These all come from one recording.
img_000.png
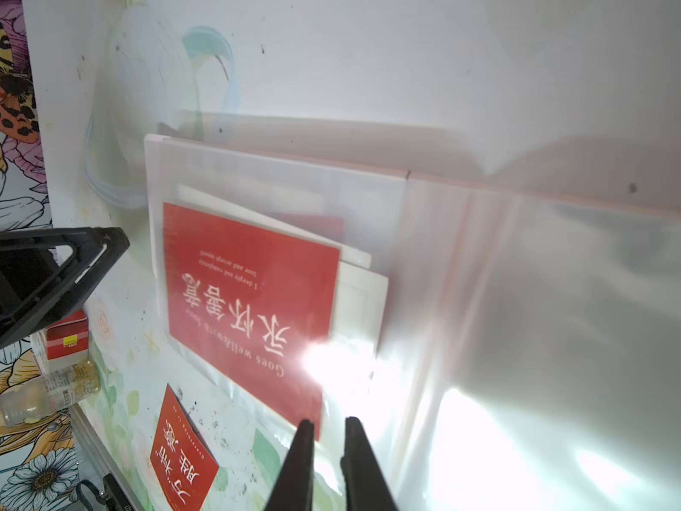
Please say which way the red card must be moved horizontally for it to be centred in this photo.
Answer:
right
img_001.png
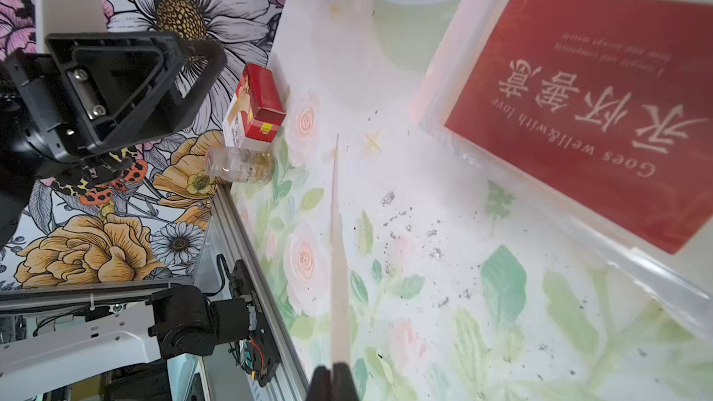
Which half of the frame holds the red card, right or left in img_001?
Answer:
right
